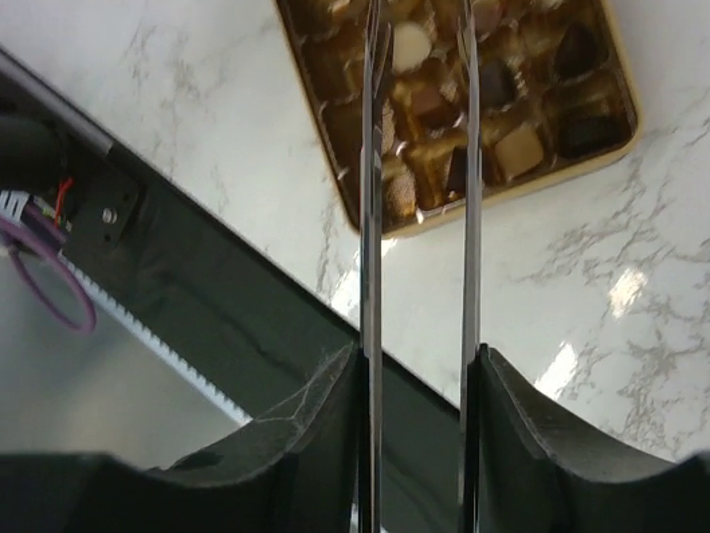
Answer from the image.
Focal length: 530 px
Input: Tell me: right or left, which direction moves the gripper away from the part-filled gold tray at <560, 116>?
Output: left
Input: What is the camera-frame offset (left/right, up/down, forward/back) of the dark brown chocolate at <579, 54> relative to the part-filled gold tray at <560, 116>? I need it in centimetres.
Output: right: 0.7, then up: 3.1, then back: 1.6
